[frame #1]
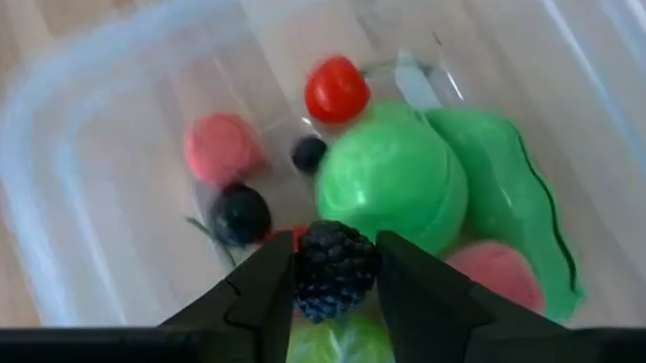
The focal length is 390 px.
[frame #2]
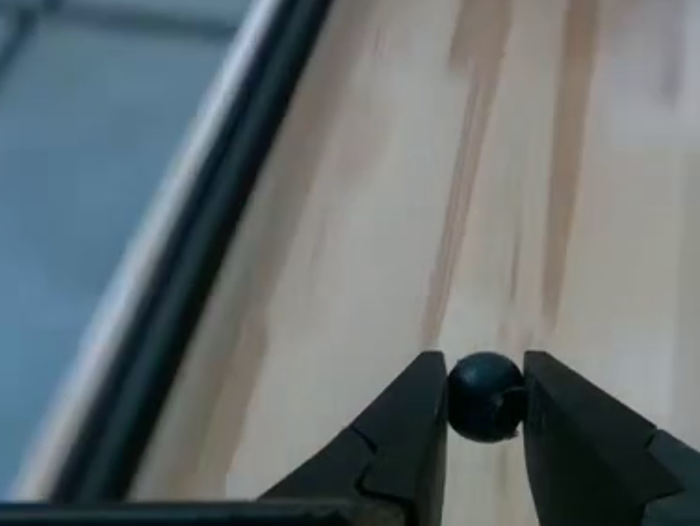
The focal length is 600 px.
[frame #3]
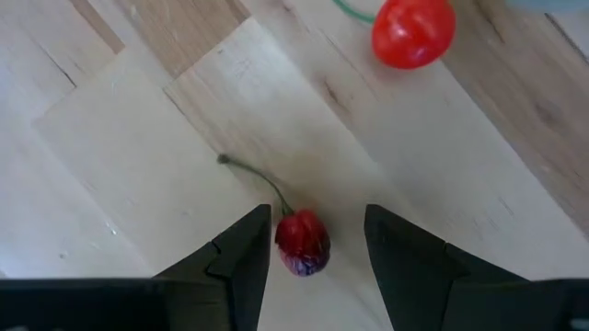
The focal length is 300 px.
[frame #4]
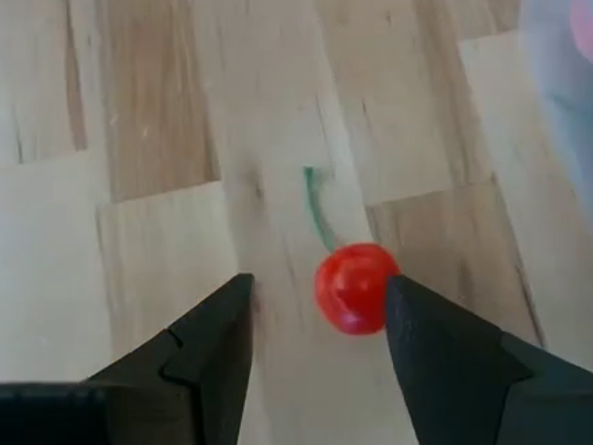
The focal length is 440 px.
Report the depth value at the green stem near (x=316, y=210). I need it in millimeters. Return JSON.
{"estimate_mm": 142}
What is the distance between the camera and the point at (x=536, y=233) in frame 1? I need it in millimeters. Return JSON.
{"estimate_mm": 126}
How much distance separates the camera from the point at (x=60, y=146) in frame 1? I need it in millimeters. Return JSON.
{"estimate_mm": 166}
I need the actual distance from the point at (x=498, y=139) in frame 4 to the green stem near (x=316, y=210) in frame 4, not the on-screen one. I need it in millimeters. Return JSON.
{"estimate_mm": 64}
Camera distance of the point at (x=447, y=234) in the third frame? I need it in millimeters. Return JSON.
{"estimate_mm": 115}
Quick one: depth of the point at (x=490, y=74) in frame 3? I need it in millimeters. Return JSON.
{"estimate_mm": 113}
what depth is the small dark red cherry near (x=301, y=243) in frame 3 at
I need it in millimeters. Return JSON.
{"estimate_mm": 98}
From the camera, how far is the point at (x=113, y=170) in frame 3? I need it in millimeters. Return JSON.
{"estimate_mm": 111}
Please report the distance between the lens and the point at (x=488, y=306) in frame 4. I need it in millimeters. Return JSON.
{"estimate_mm": 135}
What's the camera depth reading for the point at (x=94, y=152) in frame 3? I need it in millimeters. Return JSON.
{"estimate_mm": 111}
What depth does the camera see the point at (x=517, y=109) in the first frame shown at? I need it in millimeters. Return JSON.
{"estimate_mm": 164}
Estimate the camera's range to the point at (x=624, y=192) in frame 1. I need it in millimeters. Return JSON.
{"estimate_mm": 160}
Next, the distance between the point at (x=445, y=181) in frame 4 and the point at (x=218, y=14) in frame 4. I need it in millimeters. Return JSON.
{"estimate_mm": 97}
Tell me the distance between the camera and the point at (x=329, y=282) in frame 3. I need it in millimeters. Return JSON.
{"estimate_mm": 116}
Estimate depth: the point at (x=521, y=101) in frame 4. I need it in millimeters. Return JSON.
{"estimate_mm": 146}
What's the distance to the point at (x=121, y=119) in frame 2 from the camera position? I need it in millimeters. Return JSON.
{"estimate_mm": 1366}
